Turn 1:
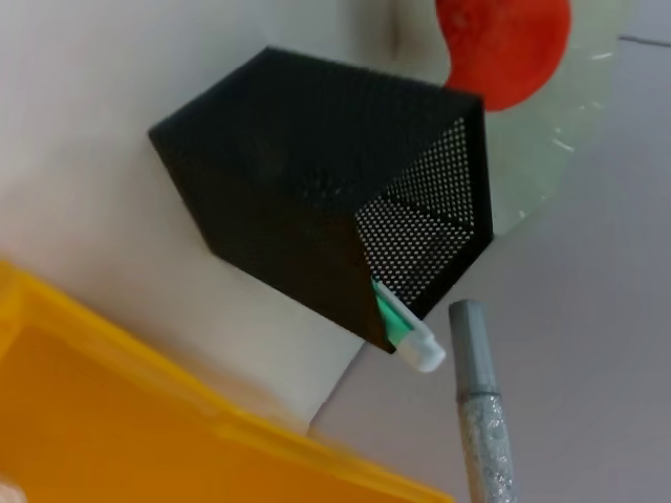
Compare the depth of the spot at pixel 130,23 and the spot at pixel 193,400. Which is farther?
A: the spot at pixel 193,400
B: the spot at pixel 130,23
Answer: B
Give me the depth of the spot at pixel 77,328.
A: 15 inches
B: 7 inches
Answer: B
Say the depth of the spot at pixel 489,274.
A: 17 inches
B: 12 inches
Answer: A
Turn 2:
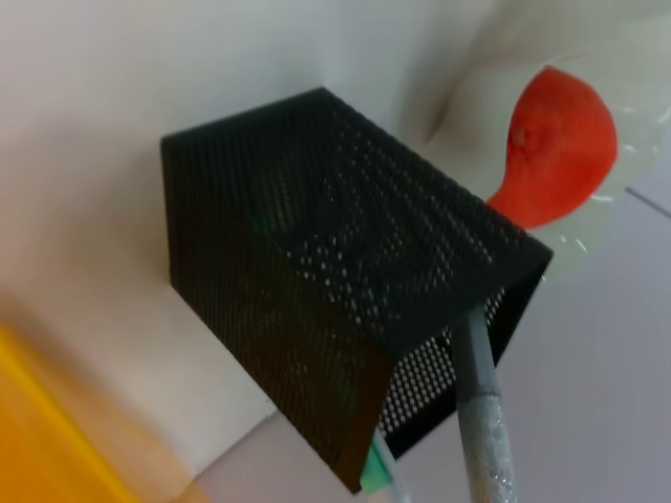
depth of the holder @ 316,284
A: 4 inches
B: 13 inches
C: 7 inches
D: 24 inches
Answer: C
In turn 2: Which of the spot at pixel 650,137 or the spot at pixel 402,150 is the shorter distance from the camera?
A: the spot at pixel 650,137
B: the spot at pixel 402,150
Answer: B
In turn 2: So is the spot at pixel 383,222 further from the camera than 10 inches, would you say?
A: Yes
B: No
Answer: B
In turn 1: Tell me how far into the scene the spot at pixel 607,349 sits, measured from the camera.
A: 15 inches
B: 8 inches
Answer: A
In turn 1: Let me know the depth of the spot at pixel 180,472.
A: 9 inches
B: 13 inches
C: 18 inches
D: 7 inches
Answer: B
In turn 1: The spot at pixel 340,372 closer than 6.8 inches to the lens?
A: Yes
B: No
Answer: B
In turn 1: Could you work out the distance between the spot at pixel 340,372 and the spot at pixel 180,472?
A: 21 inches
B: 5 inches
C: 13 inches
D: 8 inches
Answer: B
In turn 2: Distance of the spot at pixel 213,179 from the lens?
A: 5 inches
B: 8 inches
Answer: B
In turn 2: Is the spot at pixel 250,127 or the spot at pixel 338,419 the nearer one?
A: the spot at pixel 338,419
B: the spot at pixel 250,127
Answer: A
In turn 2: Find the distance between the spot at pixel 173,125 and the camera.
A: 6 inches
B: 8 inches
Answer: B
